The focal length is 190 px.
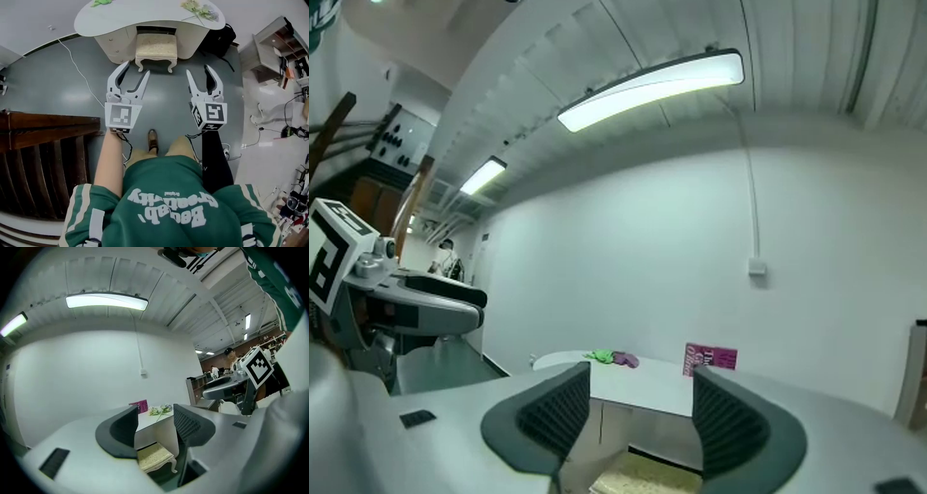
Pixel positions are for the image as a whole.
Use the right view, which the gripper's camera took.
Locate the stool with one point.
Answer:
(647,488)

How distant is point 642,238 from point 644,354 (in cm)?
73.7

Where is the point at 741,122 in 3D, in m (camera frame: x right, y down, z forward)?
(0.855, -0.948, 1.136)

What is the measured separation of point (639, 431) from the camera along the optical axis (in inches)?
34.73

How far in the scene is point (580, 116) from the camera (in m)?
1.190

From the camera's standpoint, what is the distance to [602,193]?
5.352 feet

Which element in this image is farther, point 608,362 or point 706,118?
point 706,118

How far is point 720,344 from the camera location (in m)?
0.819

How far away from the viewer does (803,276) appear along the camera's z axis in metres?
0.689

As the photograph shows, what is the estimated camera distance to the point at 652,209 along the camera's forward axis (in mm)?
1299

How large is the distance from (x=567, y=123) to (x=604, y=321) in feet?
4.591

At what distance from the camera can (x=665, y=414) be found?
44.1 centimetres

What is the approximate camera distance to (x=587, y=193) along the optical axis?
68.18 inches

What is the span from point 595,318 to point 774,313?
1.099 meters

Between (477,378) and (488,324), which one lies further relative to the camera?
(488,324)

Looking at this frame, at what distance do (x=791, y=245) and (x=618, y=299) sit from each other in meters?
1.069

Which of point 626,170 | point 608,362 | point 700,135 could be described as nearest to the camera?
point 608,362

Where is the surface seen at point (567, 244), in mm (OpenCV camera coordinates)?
(-451, -21, 1680)
